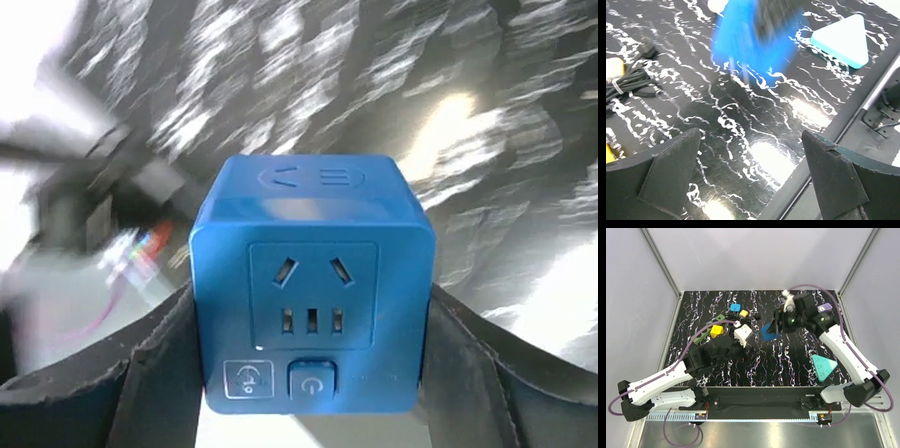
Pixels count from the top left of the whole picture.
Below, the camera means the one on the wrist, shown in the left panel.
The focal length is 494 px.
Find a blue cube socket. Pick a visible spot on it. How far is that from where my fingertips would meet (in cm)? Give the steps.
Where the fingertips would meet: pixel (312, 289), depth ≈ 14.9 cm
Blue cube socket: pixel (311, 283), depth ≈ 11.8 cm
Forward = object depth − fingertip depth = 11.8 − 14.9 = -3.1 cm
Right of the fingertips ≈ 0.0 cm
Down from the fingertips ≈ -0.5 cm
Distance = √(forward² + right² + down²) = √((-3.1)² + 0.0² + (-0.5)²) = 3.1 cm
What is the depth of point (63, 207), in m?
0.479
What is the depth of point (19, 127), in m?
0.731
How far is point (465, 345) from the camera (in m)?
0.093
